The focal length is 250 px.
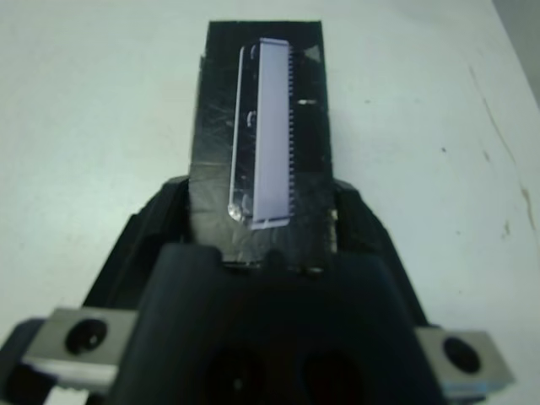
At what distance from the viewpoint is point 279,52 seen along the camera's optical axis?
0.360 ft

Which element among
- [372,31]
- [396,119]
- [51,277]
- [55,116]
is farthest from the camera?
[372,31]

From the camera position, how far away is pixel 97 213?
131 mm

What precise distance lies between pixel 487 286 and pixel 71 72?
282mm

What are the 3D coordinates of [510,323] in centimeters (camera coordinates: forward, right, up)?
(13.4, 14.3, -6.7)

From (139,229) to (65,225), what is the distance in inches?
3.13

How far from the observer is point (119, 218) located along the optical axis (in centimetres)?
13.1

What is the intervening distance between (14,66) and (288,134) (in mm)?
187

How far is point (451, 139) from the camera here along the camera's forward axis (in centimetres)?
16.9

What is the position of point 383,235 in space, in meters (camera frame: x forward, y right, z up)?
(0.080, 0.041, -0.010)

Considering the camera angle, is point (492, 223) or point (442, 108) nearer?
point (492, 223)

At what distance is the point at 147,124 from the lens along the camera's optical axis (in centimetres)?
15.0

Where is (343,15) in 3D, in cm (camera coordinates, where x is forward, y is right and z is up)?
(19.5, 7.0, 14.9)

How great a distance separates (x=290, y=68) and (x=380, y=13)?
6.29 inches

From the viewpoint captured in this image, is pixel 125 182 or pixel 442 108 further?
pixel 442 108

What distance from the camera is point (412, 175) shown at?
15.7 cm

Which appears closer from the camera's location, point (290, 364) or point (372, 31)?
point (290, 364)

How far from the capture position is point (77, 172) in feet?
0.448

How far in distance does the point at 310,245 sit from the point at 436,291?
101 millimetres

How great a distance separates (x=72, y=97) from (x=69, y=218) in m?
0.077

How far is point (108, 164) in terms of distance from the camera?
140mm

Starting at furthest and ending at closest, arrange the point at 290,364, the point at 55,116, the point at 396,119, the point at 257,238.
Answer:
the point at 396,119, the point at 55,116, the point at 257,238, the point at 290,364

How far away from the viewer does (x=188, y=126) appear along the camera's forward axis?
152 mm
